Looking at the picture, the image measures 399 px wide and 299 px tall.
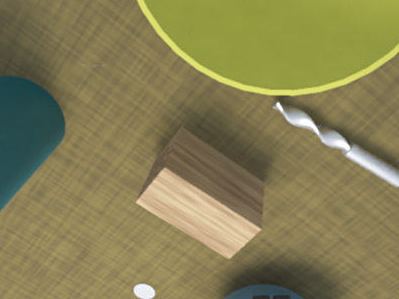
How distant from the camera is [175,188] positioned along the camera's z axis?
290 mm

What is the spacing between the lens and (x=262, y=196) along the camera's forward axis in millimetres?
326

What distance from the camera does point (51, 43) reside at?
0.308 m

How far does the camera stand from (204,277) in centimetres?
41.3

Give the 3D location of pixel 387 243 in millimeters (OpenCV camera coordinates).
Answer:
(161, 81, 356)

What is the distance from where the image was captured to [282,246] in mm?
377

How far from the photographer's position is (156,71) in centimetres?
30.6

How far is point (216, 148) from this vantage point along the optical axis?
333 millimetres

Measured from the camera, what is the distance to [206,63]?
0.227 m

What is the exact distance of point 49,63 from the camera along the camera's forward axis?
1.041 feet

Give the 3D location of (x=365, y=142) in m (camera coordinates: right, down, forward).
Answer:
(0.125, -0.005, 0.307)
